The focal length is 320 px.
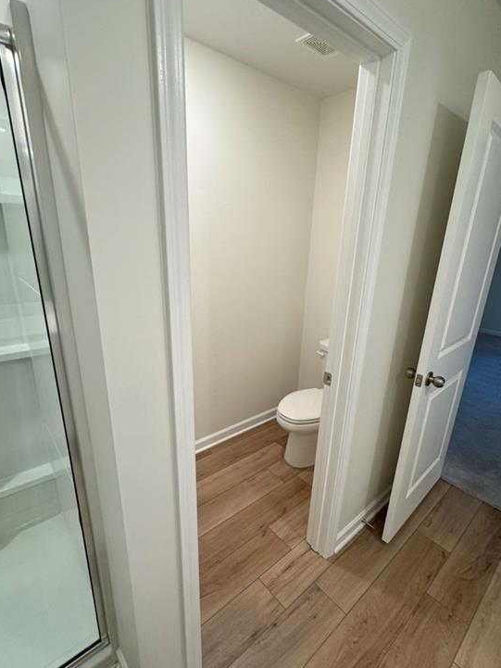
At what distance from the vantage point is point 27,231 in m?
0.94

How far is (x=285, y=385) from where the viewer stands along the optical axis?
8.94ft

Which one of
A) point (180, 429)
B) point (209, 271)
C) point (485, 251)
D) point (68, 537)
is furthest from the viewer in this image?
point (209, 271)

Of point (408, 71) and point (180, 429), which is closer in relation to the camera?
point (180, 429)

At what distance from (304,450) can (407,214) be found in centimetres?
150

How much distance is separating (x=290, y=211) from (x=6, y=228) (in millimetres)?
1711

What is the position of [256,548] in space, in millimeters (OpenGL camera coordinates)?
(32, -1053, -1556)

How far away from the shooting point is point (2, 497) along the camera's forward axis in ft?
4.46

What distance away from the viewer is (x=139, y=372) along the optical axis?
27.3 inches

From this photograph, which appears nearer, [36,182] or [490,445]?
[36,182]

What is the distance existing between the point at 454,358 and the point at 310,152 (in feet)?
5.48

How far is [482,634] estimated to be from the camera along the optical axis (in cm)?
122

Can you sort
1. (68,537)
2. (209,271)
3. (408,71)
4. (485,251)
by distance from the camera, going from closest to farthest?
(408,71), (68,537), (485,251), (209,271)

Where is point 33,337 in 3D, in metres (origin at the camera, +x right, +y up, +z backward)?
(-0.75, -0.01, -1.14)

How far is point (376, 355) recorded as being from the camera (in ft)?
4.47

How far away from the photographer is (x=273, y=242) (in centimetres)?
229

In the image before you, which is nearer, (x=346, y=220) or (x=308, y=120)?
(x=346, y=220)

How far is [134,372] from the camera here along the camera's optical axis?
0.68m

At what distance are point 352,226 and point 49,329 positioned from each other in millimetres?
1015

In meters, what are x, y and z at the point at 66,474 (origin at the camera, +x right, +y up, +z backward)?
(-0.65, -0.50, -1.14)

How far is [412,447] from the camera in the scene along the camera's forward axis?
1487 mm

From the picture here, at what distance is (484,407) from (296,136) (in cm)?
283

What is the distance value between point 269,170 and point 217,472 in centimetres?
196
